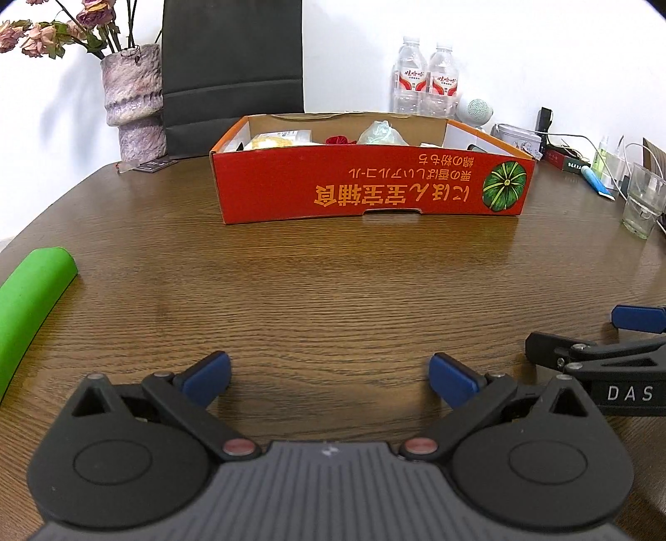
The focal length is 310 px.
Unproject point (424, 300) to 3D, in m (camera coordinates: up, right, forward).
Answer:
(-0.013, 0.061, 0.201)

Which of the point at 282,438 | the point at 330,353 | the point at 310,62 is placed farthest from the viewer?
the point at 310,62

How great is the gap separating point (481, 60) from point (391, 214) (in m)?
0.54

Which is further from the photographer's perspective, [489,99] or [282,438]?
[489,99]

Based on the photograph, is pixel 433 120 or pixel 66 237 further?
pixel 433 120

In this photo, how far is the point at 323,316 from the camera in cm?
18.9

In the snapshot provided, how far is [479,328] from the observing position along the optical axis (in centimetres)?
17.9

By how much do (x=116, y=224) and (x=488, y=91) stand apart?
2.452 ft

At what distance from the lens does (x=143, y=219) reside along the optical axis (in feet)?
0.98

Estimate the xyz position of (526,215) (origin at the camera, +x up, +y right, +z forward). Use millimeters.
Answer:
(79, 234, 318)

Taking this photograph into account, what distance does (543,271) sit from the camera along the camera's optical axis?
22.8 cm

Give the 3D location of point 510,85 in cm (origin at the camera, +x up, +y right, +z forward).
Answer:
(45.3, 41.4, 53.1)

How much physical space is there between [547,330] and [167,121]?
1.994 ft

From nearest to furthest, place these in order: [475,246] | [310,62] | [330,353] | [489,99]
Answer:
[330,353], [475,246], [310,62], [489,99]

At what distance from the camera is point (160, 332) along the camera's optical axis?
174mm

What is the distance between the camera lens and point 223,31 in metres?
0.37

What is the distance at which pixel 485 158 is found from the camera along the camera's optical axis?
26.0cm

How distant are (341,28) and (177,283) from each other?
572 millimetres

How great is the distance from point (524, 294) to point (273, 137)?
289 millimetres

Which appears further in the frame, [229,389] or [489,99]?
[489,99]

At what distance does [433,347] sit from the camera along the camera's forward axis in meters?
0.17

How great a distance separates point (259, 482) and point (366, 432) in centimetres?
9.2

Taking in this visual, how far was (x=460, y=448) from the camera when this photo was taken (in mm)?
56
